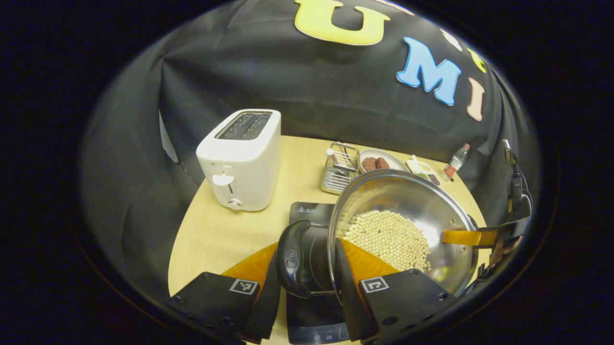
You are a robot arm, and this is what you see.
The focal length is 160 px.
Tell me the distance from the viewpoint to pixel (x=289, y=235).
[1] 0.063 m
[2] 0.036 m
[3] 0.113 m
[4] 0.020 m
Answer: 3
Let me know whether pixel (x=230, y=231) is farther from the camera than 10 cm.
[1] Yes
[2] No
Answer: 1
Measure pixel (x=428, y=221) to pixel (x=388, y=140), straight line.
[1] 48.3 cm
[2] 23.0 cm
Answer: 1
